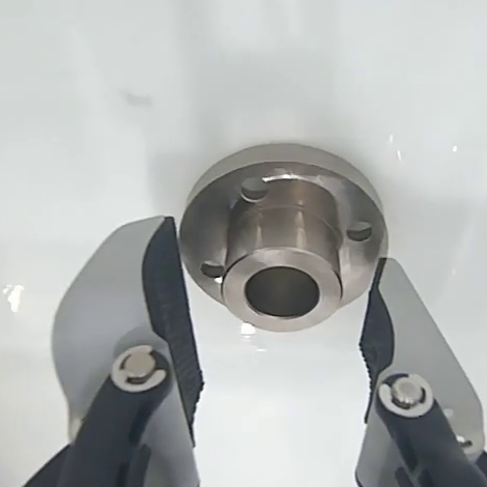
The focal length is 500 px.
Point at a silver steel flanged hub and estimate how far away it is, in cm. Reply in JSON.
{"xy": [281, 190], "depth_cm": 12.1}
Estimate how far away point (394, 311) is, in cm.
10.8
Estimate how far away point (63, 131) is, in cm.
12.0
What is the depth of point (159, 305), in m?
0.101
